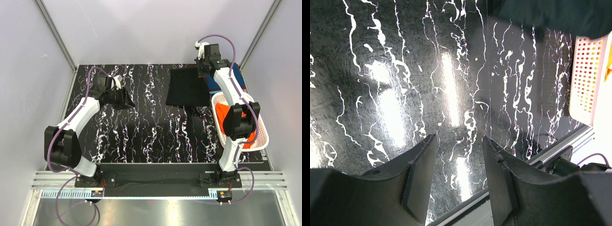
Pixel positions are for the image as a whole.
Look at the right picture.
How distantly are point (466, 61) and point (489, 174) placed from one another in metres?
0.220

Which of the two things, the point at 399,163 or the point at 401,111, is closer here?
the point at 399,163

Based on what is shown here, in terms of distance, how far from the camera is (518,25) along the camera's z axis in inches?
13.65

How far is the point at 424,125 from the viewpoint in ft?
0.948

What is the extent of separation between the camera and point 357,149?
0.241 meters

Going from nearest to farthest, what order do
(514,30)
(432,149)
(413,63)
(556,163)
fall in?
1. (432,149)
2. (413,63)
3. (514,30)
4. (556,163)

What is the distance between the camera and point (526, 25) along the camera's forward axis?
35.9cm

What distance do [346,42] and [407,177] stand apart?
0.199 metres

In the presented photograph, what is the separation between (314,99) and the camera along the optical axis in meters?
0.202

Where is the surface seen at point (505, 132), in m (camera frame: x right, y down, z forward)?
(0.097, 0.040, 0.411)

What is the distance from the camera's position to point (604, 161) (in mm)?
787

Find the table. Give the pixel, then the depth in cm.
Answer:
[458,141], 33.9 cm

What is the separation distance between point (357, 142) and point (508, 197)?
0.227 m

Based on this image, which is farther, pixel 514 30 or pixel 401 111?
pixel 514 30

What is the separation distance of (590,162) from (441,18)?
874mm

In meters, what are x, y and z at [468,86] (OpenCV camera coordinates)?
(0.011, -0.048, 0.319)

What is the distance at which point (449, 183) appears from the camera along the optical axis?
0.356m

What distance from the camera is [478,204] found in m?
0.429
